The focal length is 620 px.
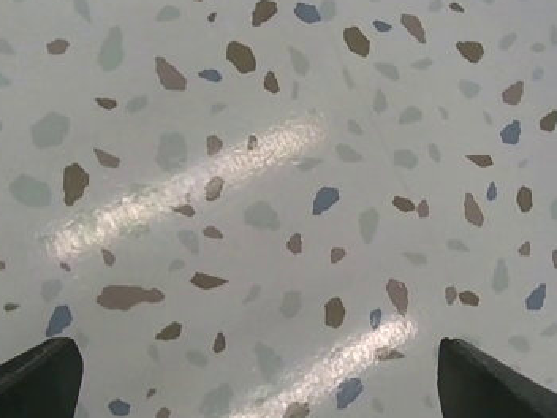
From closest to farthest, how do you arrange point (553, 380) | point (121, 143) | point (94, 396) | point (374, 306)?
point (94, 396) < point (121, 143) < point (374, 306) < point (553, 380)

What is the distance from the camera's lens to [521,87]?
0.39m

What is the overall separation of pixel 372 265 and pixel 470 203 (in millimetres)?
76

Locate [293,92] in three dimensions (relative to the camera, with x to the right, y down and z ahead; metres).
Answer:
(0.008, -0.063, 0.342)

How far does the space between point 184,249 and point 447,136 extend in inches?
6.73

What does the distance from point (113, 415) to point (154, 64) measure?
174mm

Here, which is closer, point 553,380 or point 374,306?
point 374,306

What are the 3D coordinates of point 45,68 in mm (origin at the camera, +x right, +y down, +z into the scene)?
(-113, -67, 304)

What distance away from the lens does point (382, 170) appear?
0.35m

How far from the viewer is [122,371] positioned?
0.940 feet

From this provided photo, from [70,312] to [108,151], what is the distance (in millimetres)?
80

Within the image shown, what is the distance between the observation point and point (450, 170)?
1.194 feet

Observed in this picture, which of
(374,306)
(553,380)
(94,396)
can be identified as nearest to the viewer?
(94,396)

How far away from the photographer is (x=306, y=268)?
12.78 inches

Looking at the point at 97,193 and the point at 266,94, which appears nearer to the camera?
the point at 97,193

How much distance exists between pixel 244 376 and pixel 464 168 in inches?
7.03

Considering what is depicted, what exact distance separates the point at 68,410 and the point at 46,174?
178 millimetres

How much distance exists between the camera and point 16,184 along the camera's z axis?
28.9 cm

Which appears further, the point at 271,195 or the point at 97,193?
the point at 271,195

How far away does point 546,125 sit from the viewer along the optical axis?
15.47 inches

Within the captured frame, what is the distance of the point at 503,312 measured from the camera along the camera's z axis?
0.36 meters

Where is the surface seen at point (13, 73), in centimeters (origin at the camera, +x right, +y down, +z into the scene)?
(-12.6, -6.4, 29.9)

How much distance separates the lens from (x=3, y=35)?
30.1 cm
